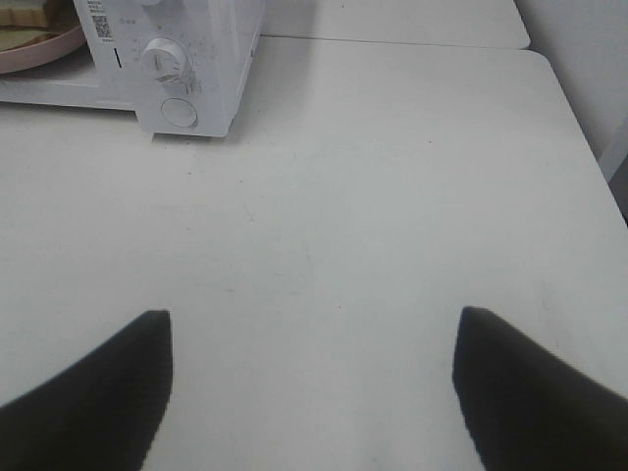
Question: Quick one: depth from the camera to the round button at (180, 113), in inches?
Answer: Approx. 20.0 in

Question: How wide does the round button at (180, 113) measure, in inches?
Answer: Approx. 1.4 in

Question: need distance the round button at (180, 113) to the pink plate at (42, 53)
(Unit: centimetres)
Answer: Approx. 16.5 cm

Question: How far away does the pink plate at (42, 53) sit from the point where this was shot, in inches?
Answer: Approx. 20.7 in

